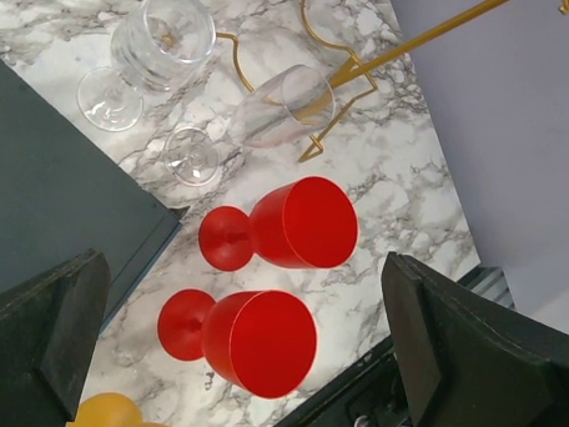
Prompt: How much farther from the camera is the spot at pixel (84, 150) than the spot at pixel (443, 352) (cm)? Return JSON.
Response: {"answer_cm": 33.1}

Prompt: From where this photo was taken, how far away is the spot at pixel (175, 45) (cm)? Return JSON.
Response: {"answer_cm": 37.2}

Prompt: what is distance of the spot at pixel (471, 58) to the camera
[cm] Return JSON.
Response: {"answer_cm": 76.2}

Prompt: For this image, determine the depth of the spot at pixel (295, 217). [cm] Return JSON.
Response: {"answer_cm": 45.5}

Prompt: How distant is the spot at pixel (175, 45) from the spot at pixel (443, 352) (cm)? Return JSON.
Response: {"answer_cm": 33.3}

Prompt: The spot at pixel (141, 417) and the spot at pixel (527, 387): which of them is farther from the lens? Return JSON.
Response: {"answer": "spot at pixel (141, 417)"}

